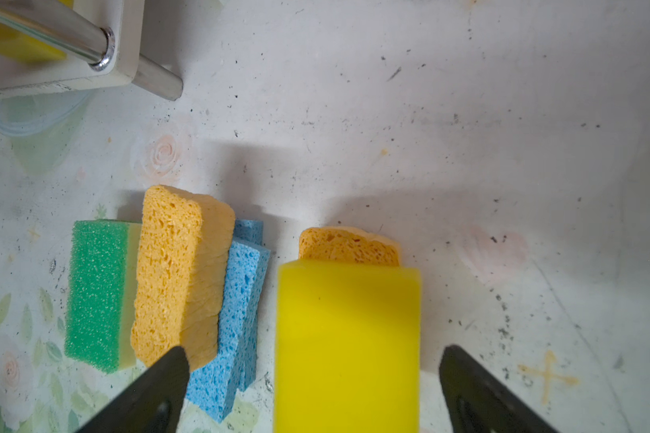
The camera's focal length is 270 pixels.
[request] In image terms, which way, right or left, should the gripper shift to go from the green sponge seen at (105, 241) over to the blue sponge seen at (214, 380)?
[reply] Right.
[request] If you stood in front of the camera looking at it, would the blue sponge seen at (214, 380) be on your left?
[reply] No.
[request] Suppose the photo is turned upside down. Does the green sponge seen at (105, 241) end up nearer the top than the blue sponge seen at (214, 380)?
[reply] No.
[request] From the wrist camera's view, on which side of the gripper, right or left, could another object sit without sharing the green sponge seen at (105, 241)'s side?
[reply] Right.
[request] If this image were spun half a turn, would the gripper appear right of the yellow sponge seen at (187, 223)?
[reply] No.
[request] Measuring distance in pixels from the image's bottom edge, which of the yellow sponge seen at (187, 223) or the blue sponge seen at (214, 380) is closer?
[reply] The blue sponge.
